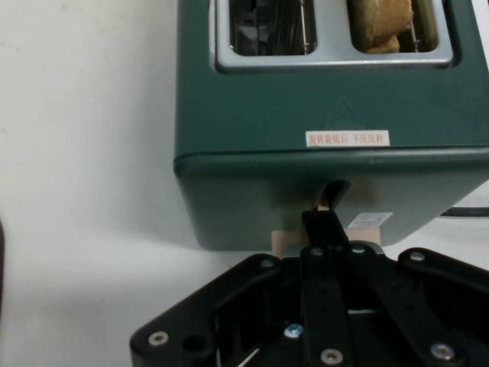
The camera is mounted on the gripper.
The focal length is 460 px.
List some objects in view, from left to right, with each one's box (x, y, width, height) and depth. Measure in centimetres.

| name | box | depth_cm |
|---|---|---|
| green toaster | [174, 0, 315, 250] | 16.9 |
| bread slice | [351, 0, 62, 52] | 18.9 |

